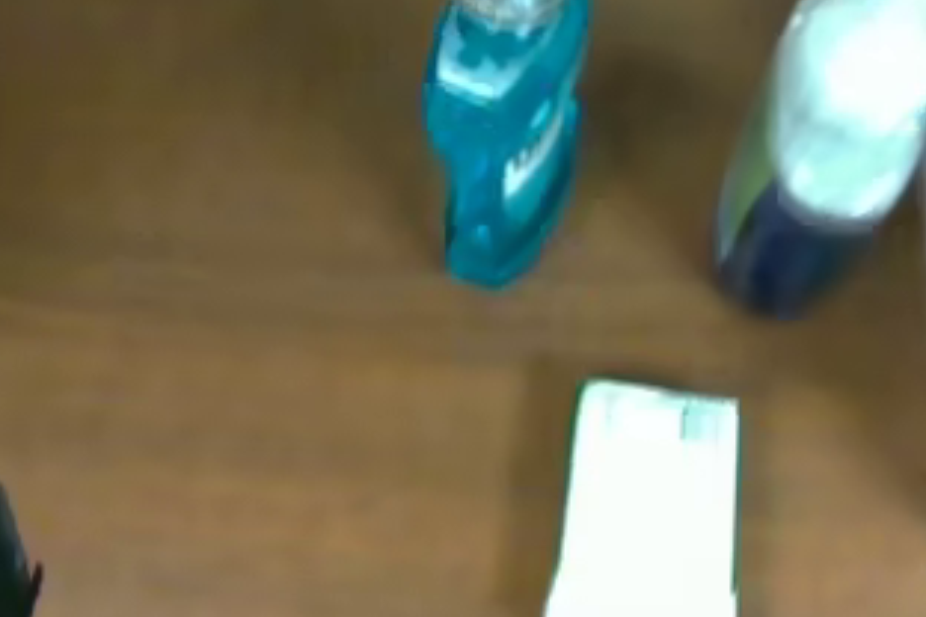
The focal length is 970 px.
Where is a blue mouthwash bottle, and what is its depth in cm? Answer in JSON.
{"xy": [514, 22], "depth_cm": 25.0}
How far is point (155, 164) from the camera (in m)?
0.402
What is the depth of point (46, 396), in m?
0.358
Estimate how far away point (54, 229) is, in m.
0.389
